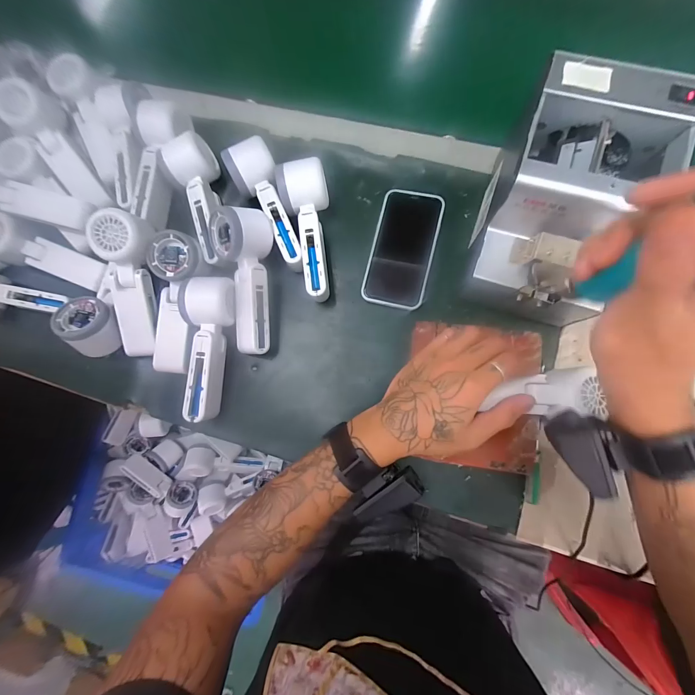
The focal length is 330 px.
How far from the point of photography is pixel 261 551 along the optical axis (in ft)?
0.995

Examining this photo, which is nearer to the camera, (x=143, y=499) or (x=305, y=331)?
(x=305, y=331)

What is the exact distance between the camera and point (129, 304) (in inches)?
15.05

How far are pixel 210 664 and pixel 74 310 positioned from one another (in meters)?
0.373

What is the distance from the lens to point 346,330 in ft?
1.343

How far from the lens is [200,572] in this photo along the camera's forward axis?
0.982 feet

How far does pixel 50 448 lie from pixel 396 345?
2.107 feet

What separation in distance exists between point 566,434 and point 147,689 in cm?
34.9

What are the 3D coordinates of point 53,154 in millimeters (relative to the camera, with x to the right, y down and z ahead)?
(-369, -243, 415)

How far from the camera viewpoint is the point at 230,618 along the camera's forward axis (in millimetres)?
287

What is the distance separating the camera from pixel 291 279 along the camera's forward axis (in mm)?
416

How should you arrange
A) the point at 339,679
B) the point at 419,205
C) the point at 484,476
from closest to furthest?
the point at 339,679 → the point at 484,476 → the point at 419,205

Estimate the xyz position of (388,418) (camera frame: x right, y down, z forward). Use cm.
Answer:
(3.8, 6.7, 31.0)

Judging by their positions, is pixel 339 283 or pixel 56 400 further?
pixel 56 400

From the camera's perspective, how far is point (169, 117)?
1.376ft

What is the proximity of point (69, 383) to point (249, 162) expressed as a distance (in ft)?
1.326

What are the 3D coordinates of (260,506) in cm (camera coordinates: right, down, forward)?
(-8.4, 15.3, 32.0)

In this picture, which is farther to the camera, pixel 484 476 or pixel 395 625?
pixel 395 625

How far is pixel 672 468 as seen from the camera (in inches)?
8.47

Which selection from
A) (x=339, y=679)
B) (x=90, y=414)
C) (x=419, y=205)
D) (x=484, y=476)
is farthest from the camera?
(x=90, y=414)

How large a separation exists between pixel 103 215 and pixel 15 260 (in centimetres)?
15.9

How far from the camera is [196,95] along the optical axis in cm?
43.5

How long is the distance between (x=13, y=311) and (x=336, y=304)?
41.7 centimetres
